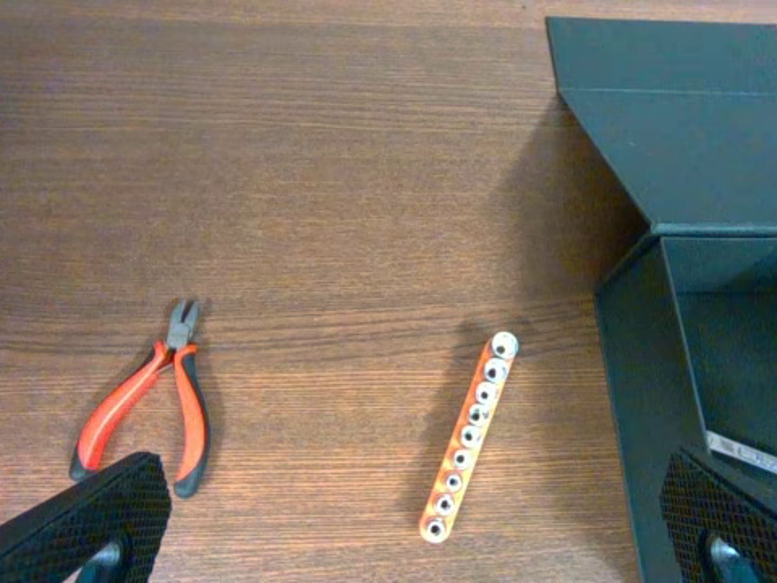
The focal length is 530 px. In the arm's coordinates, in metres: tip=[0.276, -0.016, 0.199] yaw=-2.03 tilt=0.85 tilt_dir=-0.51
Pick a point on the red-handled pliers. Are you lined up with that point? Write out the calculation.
Red-handled pliers: at (175, 353)
Spot straight below the gripper: (394, 500)
Offset right in the picture ≈ -0.128 m
Offset up in the picture ≈ 0.076 m
Picture right, in the arm's axes = (cos(yaw), sin(yaw)) = (cos(-2.03), sin(-2.03)) = (-0.443, -0.896)
Picture up, in the arm's axes = (-sin(yaw), cos(yaw)) = (0.896, -0.443)
Move = offset right * picture right + offset up * picture up = -0.128 * (-0.443, -0.896) + 0.076 * (0.896, -0.443) = (0.125, 0.081) m
New position = tip + move = (0.276, -0.016) + (0.125, 0.081) = (0.401, 0.065) m
Distance to move = sqrt(0.125^2 + 0.081^2) = 0.149 m
Lined up (within 0.02 m)? 0.149 >= 0.02, so no
